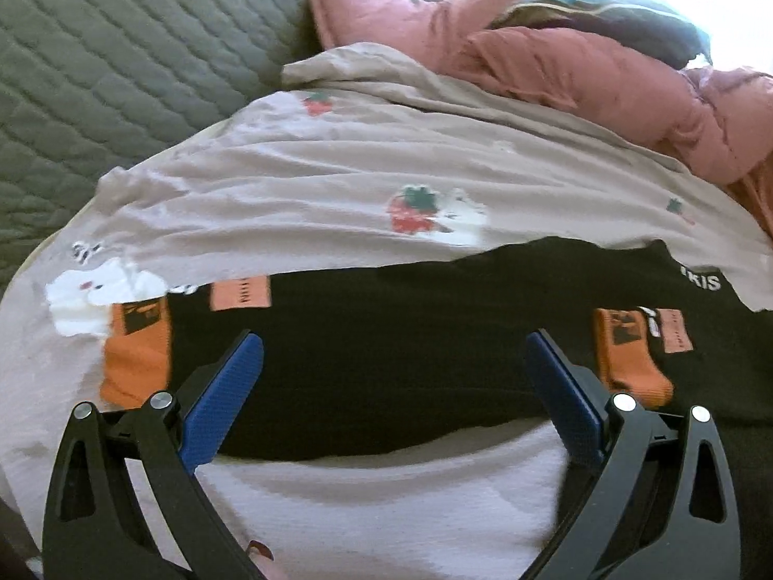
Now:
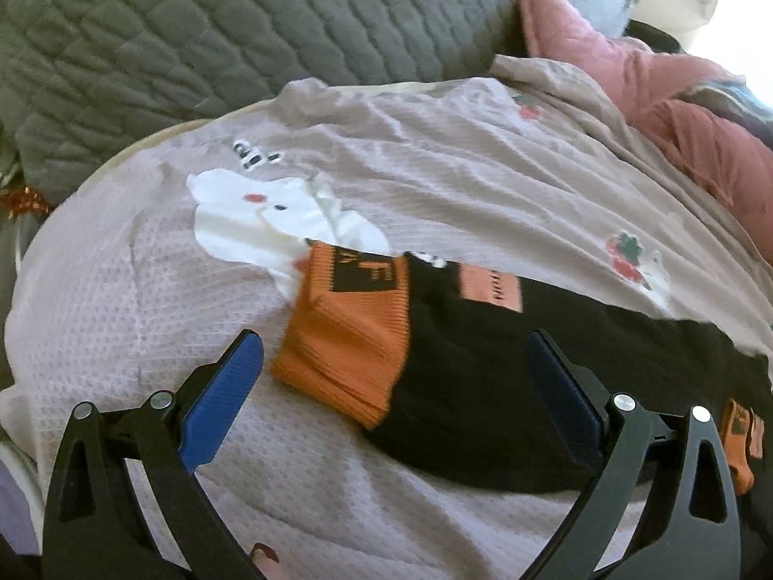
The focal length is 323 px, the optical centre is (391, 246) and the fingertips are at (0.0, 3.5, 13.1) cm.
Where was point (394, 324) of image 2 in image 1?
[161, 345]
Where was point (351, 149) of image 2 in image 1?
[143, 218]
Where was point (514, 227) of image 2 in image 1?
[271, 231]
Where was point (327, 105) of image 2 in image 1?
[124, 188]
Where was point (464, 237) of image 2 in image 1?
[229, 258]
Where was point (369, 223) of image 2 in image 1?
[153, 275]
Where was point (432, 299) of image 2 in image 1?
[185, 319]
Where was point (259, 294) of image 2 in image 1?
[92, 351]
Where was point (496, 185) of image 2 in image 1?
[257, 199]
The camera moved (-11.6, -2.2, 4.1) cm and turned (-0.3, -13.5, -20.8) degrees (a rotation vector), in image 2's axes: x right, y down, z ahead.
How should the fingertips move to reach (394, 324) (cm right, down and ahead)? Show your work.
Same point in image 1: (161, 345)
Lens distortion: too large to triangulate
Estimated depth ≈ 14.2 cm
Right of the camera = (x - centre x) × depth / focal length = (394 - 391) × 14.2 / 323 = 0.1 cm
Down from the camera = (y - centre y) × depth / focal length = (324 - 246) × 14.2 / 323 = 3.4 cm
Offset = (right, down, depth) - fingertips = (0.1, 3.4, 14.2) - (0.0, 3.5, 13.1) = (0.1, -0.1, 1.1) cm
Between the fingers? maybe
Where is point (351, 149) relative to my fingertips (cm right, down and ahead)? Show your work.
Same point in image 1: (143, 218)
Lens distortion: too large to triangulate
Estimated depth ≈ 23.9 cm
Right of the camera ≈ -3.1 cm
Down from the camera ≈ -7.5 cm
Offset = (right, down, depth) - fingertips = (-3.1, -7.5, 23.9) - (0.0, 3.5, 13.1) = (-3.1, -11.0, 10.8) cm
Between the fingers? no
